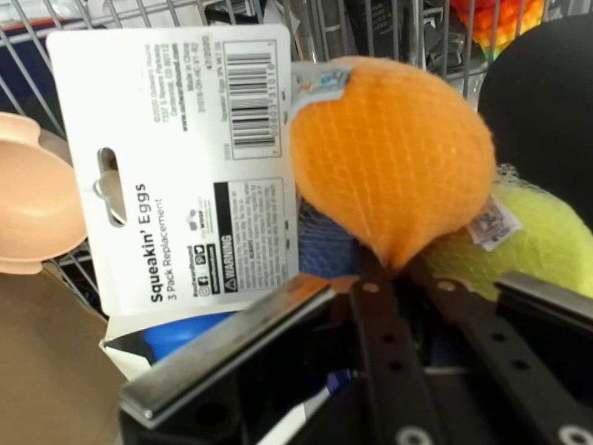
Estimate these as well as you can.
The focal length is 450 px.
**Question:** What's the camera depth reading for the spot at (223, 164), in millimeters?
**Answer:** The camera is 161 millimeters from the spot at (223, 164).

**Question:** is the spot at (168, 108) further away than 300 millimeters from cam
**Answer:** no

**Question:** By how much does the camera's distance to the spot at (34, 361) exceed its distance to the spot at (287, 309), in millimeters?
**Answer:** The spot at (34, 361) sits 322 millimeters further back.

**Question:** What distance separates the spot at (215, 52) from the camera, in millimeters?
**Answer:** Roughly 147 millimeters.

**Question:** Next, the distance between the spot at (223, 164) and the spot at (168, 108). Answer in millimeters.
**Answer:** It comes to 26 millimeters.

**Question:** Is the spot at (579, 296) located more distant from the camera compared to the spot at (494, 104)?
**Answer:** no

